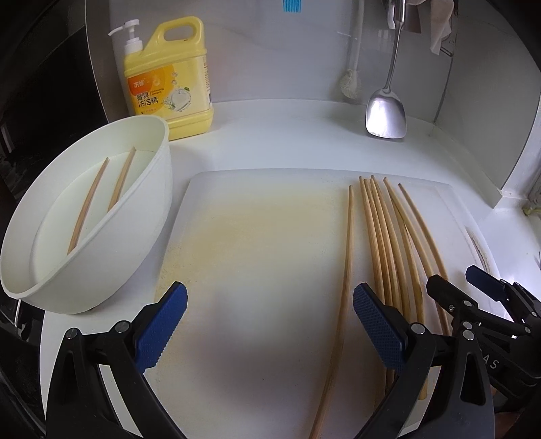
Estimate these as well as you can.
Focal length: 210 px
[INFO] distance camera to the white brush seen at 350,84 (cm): 32
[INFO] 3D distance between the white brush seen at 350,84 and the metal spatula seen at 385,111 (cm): 9
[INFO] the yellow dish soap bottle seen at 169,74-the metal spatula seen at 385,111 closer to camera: yellow dish soap bottle
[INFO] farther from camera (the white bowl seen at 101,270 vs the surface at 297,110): surface at 297,110
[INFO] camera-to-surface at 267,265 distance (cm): 16
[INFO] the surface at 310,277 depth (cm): 15
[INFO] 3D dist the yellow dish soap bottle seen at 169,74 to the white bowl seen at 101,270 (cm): 29
